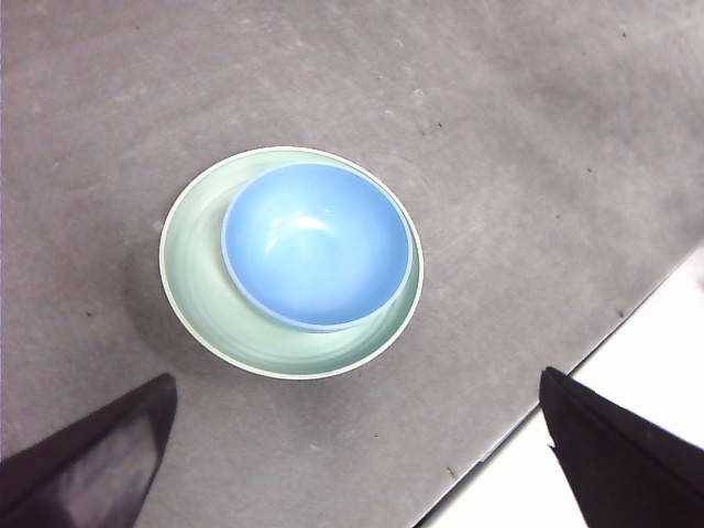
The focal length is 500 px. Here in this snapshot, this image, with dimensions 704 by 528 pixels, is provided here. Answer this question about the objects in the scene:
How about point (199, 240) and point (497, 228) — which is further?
point (497, 228)

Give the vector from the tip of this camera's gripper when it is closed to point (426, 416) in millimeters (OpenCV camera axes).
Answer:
(48, 83, 249)

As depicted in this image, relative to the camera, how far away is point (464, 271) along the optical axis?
0.437m

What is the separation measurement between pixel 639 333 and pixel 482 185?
0.194 meters

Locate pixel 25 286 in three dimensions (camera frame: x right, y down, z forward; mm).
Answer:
(-236, 15, 354)

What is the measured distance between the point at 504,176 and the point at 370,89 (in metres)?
0.162

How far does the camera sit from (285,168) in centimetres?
38.4

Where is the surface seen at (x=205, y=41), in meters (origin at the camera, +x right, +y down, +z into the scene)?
(-0.153, -0.220, 0.494)

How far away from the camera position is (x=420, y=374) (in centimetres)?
38.7

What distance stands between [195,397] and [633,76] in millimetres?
618

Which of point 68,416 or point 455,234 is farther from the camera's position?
point 455,234

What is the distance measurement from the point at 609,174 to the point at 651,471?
51.6cm

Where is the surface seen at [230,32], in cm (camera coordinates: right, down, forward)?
(-13.1, -23.5, 50.7)

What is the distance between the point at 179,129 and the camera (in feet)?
1.448

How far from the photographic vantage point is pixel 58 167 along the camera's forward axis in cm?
40.0

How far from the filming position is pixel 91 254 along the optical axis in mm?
374

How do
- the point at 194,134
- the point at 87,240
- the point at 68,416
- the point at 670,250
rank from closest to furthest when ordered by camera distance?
the point at 68,416, the point at 87,240, the point at 194,134, the point at 670,250

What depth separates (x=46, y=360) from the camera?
33.5 cm

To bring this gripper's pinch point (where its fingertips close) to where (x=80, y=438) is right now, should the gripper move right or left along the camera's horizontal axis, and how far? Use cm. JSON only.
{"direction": "left", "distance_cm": 5.1}

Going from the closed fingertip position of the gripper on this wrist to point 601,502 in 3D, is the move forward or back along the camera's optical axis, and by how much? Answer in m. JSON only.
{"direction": "back", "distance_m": 0.027}

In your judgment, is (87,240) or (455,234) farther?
(455,234)

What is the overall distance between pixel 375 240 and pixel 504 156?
0.649 ft

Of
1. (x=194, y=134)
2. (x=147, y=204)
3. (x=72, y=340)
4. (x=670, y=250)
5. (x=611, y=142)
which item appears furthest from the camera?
(x=611, y=142)

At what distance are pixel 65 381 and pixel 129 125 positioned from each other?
0.723ft

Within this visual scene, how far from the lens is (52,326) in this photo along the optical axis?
34.6 cm

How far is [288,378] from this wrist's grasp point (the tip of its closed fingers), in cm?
21.7

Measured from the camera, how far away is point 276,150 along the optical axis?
1.344 feet
